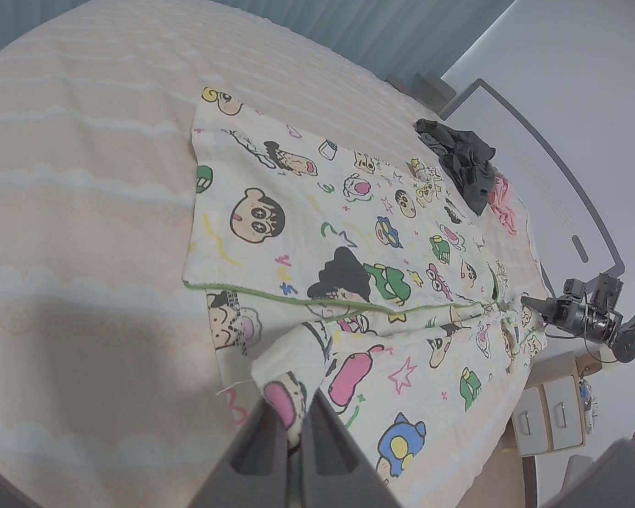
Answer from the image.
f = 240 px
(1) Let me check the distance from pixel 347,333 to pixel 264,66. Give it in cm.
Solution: It comes to 47.9 centimetres.
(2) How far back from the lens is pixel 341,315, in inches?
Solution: It's about 6.4 inches away.
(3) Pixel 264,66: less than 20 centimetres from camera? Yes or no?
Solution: No.
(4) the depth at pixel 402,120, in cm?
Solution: Depth: 72.8 centimetres.
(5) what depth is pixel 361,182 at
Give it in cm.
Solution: The camera is 29.3 centimetres from pixel 361,182.
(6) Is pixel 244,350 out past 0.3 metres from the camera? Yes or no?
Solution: No.
